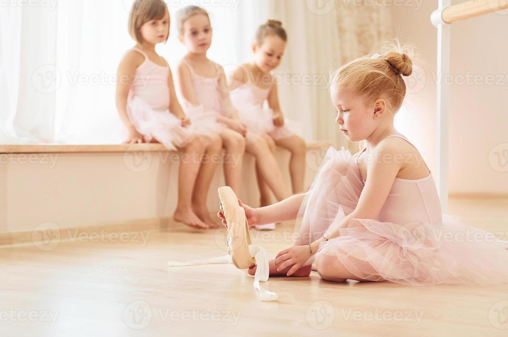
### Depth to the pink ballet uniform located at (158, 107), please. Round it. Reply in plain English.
Approximately 3.0 metres.

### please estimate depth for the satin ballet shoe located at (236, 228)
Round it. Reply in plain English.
1.9 metres or so.

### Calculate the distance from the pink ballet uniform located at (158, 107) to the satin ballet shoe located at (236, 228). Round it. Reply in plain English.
I get 1.2 metres.

